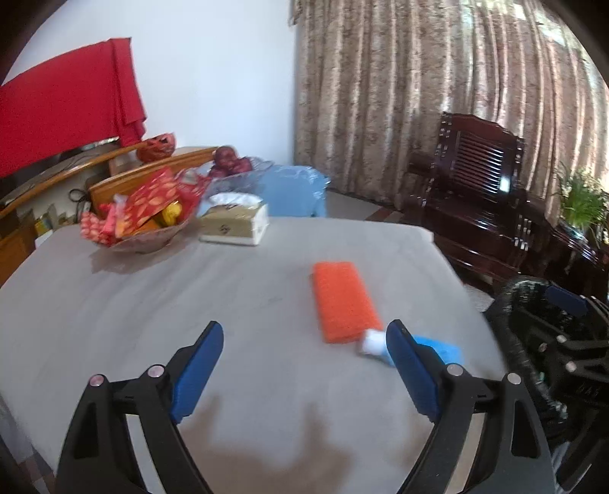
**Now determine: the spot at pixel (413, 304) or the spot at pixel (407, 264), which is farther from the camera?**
The spot at pixel (407, 264).

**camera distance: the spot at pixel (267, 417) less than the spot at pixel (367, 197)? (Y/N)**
Y.

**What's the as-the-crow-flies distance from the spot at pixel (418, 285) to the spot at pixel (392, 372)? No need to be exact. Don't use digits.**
Seventeen centimetres.

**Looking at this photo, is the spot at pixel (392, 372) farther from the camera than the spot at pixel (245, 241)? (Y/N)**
N.

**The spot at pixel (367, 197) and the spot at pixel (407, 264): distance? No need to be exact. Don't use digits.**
One hundred eighty-seven centimetres.

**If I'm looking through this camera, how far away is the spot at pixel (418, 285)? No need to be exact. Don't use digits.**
Thirty-four centimetres.

